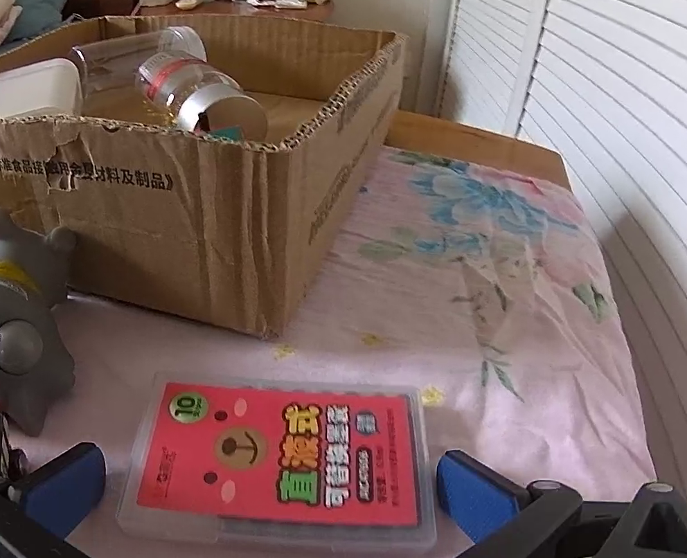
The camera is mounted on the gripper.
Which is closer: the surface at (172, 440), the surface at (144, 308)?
The surface at (172, 440).
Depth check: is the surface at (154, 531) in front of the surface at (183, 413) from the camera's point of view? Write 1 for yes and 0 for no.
1
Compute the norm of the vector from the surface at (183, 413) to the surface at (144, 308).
6.1 cm.
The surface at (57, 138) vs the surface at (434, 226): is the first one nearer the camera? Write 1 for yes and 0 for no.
1
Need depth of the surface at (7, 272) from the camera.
15.0 cm.
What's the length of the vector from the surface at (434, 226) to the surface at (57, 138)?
18.2 cm.
